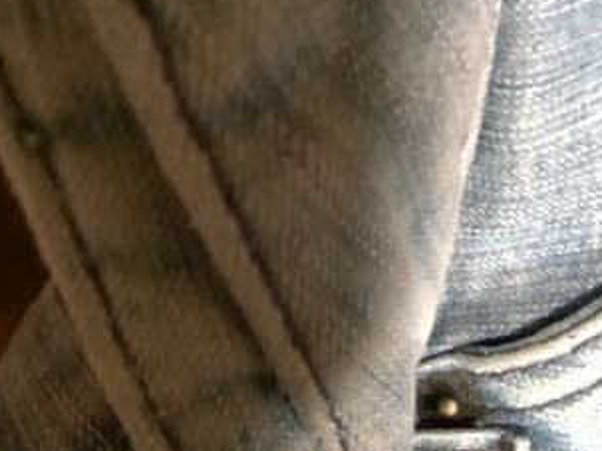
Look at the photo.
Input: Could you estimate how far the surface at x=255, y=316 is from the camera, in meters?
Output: 0.084m.
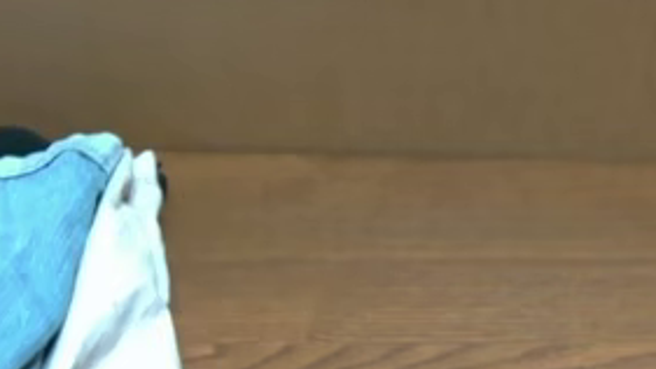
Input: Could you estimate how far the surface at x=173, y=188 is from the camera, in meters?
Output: 0.580m.
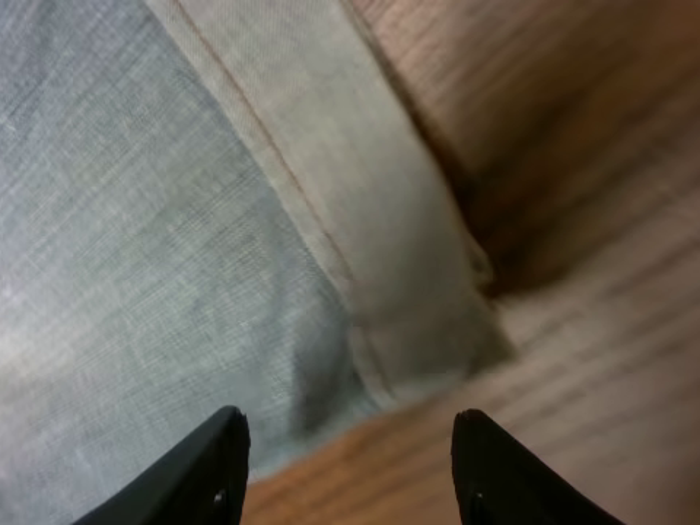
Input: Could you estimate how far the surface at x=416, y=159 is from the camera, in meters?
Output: 0.095m.
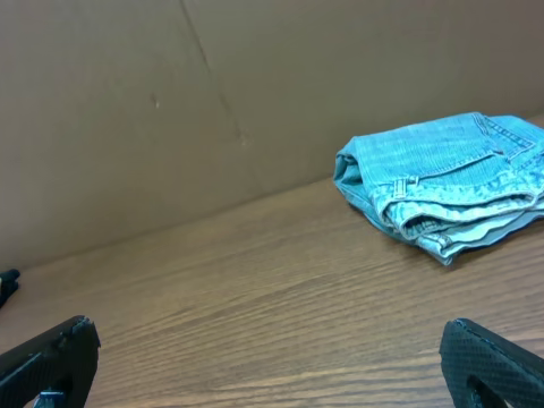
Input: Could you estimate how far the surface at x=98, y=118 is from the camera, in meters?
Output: 0.586m.
